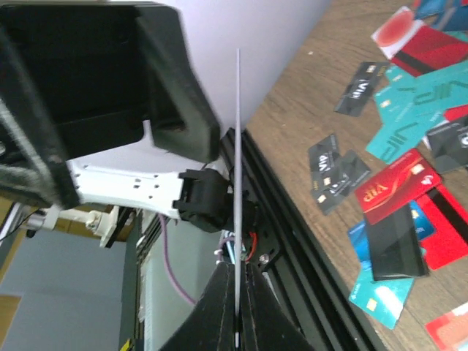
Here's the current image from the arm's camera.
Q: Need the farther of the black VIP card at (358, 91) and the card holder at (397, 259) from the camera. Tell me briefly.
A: That would be the black VIP card.
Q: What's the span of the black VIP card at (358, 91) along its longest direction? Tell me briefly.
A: Somewhere around 3.3 inches.
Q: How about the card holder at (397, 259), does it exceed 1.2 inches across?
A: yes
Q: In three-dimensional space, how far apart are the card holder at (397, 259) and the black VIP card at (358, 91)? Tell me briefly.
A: Somewhere around 9.7 inches.
